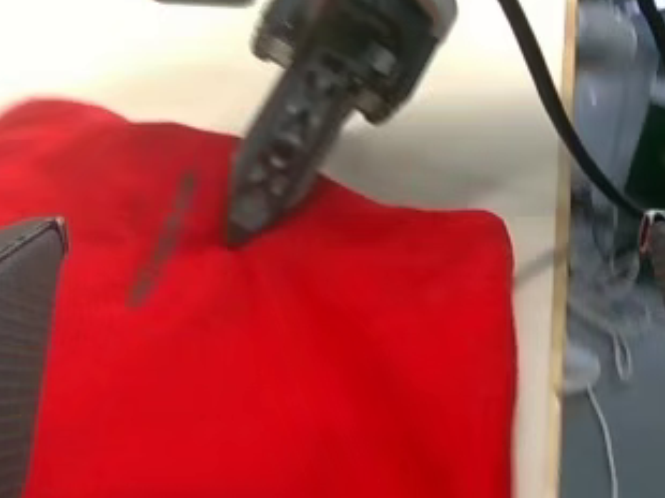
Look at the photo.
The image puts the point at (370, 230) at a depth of 30 cm.
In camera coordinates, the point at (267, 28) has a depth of 28 cm.
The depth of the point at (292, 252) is 28 cm.
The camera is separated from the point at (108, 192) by 30 cm.
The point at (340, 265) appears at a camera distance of 28 cm.
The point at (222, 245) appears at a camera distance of 28 cm.
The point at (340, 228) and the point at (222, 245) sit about 4 cm from each other.
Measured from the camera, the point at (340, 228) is 30 cm away.
